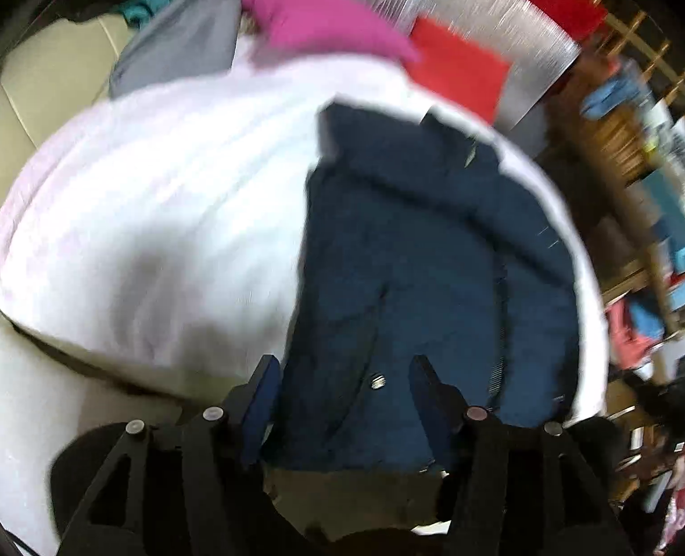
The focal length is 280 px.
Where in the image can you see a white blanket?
[163,216]

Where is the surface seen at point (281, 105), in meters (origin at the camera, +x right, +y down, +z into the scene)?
(-0.098, -0.278, 0.373)

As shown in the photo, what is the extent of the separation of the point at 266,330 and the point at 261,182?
172mm

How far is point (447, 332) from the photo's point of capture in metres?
0.268

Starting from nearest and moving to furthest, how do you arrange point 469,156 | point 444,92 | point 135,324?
1. point 135,324
2. point 469,156
3. point 444,92

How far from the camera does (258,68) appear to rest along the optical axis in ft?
1.299

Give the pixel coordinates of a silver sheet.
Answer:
(513, 36)

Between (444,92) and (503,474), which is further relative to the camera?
(444,92)

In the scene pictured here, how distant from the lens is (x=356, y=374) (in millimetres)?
220

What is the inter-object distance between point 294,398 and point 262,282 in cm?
10.7

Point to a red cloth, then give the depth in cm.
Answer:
[460,67], 61.3 cm

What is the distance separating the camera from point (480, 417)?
0.068 meters

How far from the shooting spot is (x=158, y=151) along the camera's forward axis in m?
0.267

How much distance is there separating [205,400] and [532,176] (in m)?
0.897

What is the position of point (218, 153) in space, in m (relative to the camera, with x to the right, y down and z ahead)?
(-0.155, -0.156, 0.295)

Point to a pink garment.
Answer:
(324, 23)

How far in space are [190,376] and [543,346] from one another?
42.3 centimetres

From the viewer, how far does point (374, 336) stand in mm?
240

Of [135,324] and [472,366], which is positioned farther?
[472,366]

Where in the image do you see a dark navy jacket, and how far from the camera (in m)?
(432, 269), 0.295 m

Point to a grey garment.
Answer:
(182,45)

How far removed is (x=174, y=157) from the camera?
273mm

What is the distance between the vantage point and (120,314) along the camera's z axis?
0.602 feet
